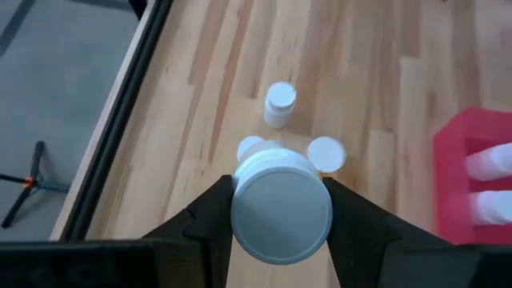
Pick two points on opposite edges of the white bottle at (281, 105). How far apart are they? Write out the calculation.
True size: about 3.7 cm
Edges: (264, 101), (292, 108)
Size in pixels = sqrt((292 - 264)^2 + (108 - 101)^2) = 29 px
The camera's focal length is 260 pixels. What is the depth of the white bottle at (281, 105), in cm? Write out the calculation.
Depth = focal length * true size / size in pixels = 260 * 3.7 / 29 = 33.2 cm
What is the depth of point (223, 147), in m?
0.38
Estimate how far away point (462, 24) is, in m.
0.46
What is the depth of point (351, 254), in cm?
7.8
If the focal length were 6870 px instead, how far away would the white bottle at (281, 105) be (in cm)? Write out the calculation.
Depth = focal length * true size / size in pixels = 6870 * 3.7 / 29 = 876.5 cm
